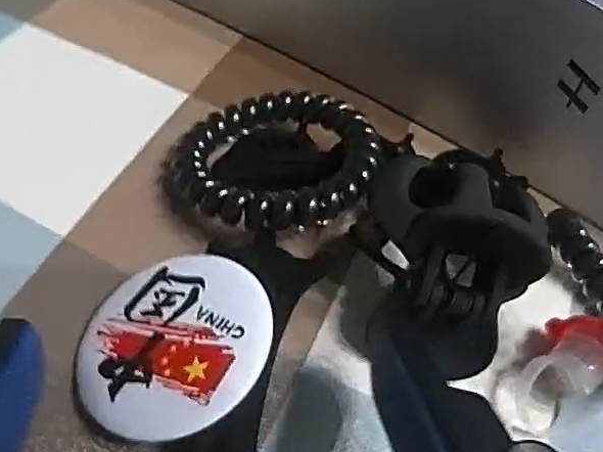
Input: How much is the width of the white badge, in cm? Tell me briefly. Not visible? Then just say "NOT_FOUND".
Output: Around 4.3 cm, I'd say.
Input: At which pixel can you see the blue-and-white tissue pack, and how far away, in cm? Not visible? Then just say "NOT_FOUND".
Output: NOT_FOUND
